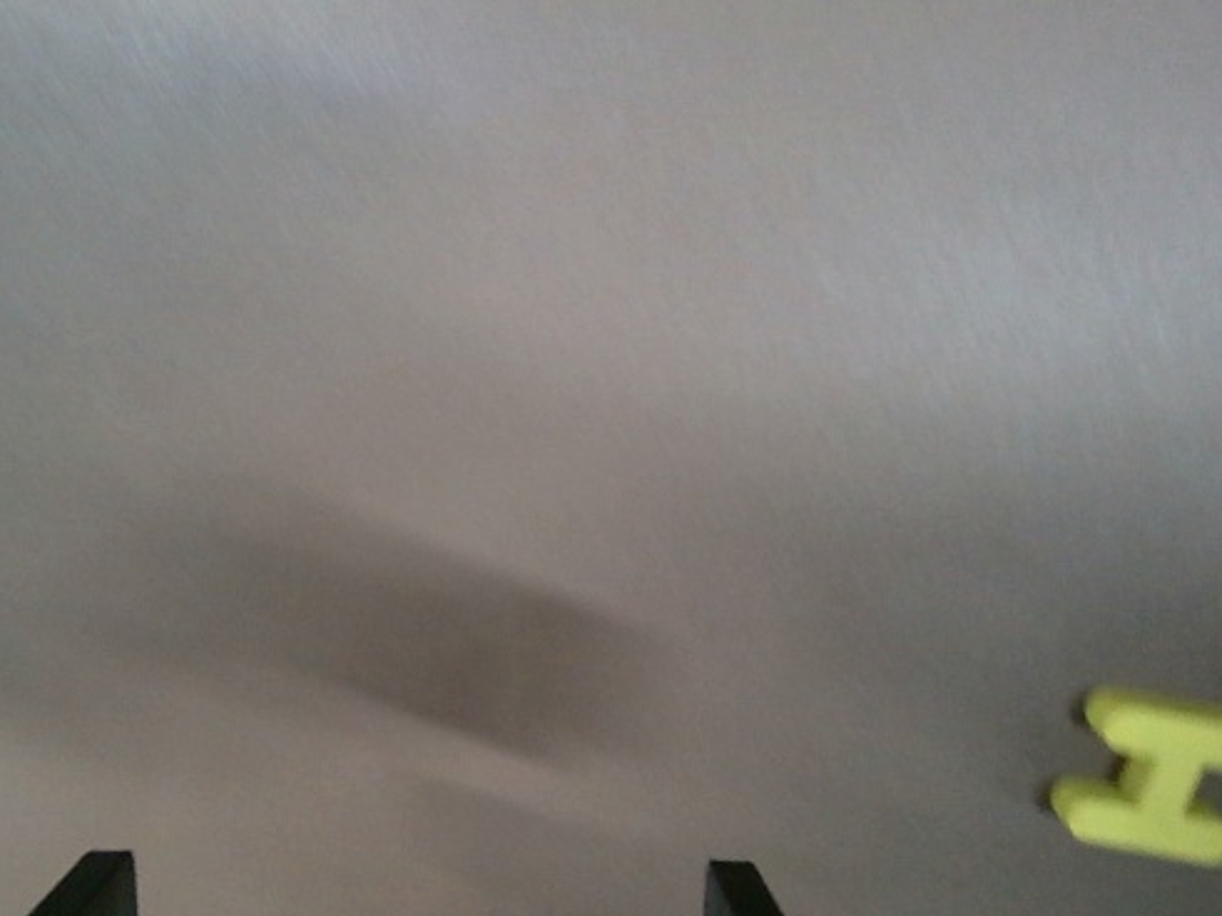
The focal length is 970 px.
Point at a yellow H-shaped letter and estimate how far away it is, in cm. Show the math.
Position in the image: (1168, 738)
Edges: (1147, 852), (1176, 700)
Apparent size = √((1176 − 1147)² + (852 − 700)²) = 155 px
Actual size ≈ 3.2 cm
Depth = focal length × actual size / apparent size = 970 × 3.2 / 155 = 20.0 cm
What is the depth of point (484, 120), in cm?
17.2
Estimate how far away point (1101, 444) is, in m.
0.177
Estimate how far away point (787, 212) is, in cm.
17.2
